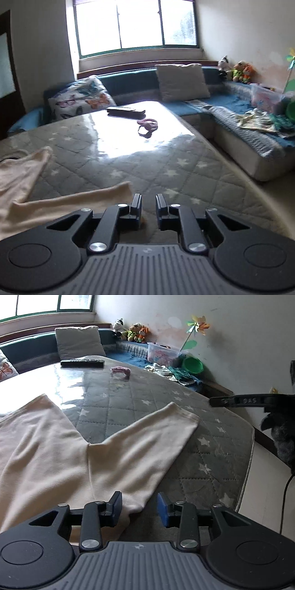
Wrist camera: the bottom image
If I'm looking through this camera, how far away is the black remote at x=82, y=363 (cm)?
51.7 centimetres
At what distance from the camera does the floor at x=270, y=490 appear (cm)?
125.0 centimetres
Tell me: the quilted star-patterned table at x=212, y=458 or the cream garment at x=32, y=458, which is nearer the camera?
the cream garment
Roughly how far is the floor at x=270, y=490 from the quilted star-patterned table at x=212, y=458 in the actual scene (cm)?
151.5 centimetres
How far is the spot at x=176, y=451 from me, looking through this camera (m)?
0.258 metres
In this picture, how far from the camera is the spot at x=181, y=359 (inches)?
66.0 inches
